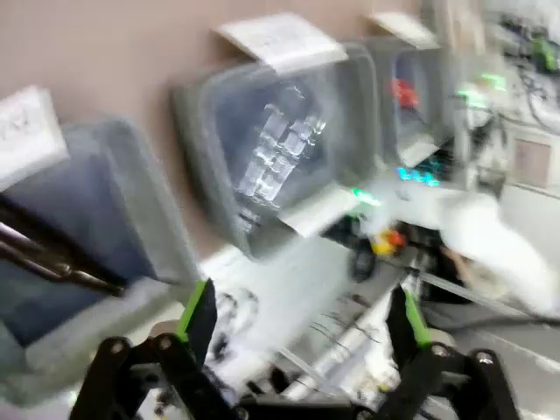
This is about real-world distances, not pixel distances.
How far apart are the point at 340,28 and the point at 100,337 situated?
623mm

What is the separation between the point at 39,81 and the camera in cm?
24.2

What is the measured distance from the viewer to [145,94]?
13.01 inches

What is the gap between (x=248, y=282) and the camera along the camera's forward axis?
713 mm

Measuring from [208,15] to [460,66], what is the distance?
1.568m

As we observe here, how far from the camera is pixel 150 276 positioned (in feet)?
1.252

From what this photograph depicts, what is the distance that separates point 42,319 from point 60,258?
0.111 m

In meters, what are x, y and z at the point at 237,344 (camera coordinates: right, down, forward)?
(-0.106, 0.323, 0.743)

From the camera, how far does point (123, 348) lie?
0.088 meters

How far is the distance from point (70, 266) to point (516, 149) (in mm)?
2887

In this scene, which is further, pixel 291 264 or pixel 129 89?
pixel 291 264

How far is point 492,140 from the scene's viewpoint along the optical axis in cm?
192.8

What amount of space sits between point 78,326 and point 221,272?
0.360m

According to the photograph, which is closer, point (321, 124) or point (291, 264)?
point (321, 124)

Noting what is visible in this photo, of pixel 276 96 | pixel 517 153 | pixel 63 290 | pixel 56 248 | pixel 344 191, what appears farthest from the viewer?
pixel 517 153

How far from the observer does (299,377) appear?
81.4cm

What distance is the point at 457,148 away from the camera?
157.4 cm

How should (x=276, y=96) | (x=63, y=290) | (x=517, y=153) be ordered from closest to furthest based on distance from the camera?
(x=63, y=290)
(x=276, y=96)
(x=517, y=153)

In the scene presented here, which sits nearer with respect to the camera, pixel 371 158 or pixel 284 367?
pixel 371 158

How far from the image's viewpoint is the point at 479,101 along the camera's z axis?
1456 mm

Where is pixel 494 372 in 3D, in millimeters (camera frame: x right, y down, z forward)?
(69, 50, 76)

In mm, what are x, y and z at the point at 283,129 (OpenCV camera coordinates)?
(6, -130, 474)

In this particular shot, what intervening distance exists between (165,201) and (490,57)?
8.104 ft
